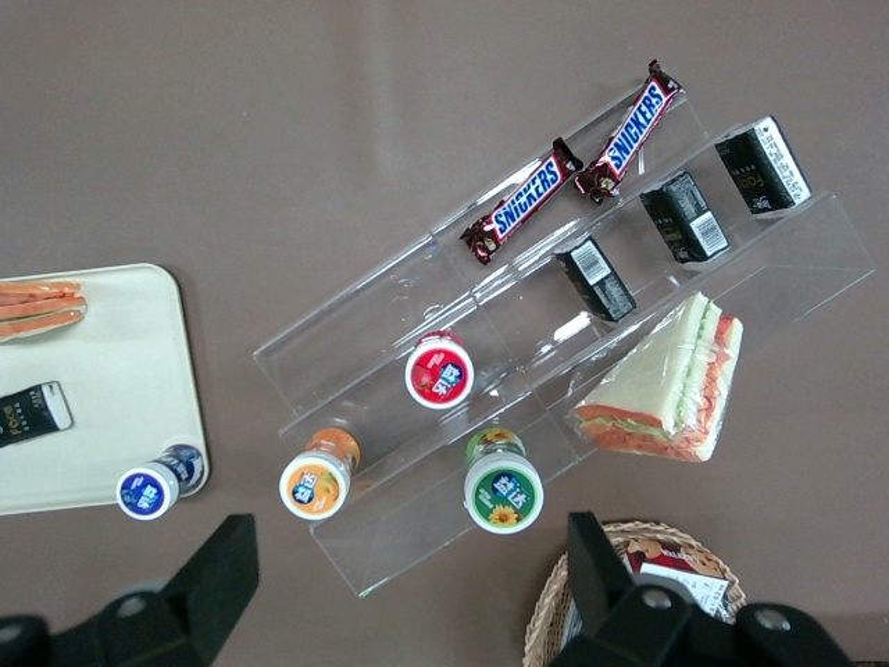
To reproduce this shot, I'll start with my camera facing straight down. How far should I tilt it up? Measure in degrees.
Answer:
7
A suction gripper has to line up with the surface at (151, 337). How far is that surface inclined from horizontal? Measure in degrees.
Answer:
0
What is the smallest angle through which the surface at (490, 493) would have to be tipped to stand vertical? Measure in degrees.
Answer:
83
